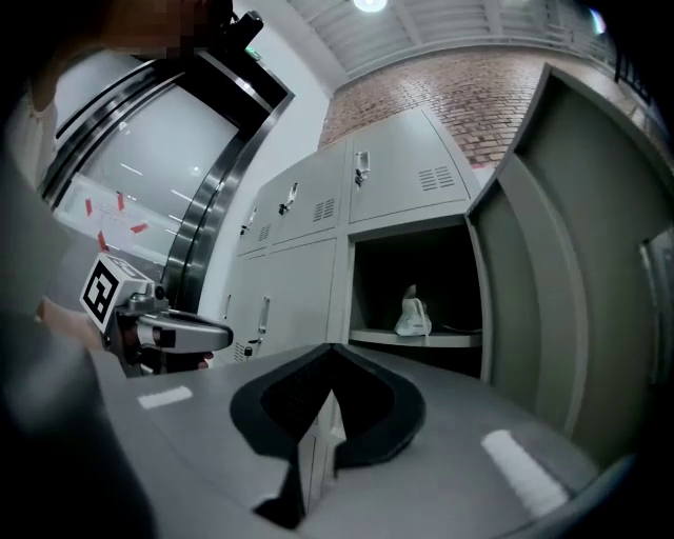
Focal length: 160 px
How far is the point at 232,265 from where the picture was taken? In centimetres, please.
66.3 centimetres

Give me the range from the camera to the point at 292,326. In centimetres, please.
36.1 centimetres

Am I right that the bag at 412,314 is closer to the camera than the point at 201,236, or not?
yes

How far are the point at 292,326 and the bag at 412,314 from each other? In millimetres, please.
268 millimetres

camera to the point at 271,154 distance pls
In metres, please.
0.939 metres

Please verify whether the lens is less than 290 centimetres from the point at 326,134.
yes

